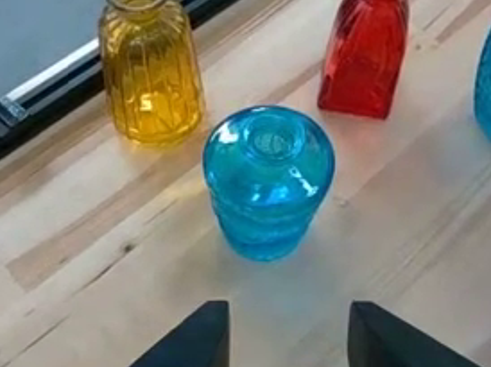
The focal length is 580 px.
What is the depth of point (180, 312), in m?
0.349
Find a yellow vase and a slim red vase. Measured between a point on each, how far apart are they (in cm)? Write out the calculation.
Yellow vase: pixel (155, 95), depth ≈ 36.3 cm
Slim red vase: pixel (370, 31), depth ≈ 35.7 cm
Gap in the image plane ≈ 13.9 cm
Depth gap = 36.3 - 35.7 = 0.6 cm
Straight-line distance = √(gap in the image plane² + depth gap²) = √(13.9² + 0.6²) = 13.9 cm
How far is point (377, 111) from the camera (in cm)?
40.8
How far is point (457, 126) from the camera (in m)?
0.413
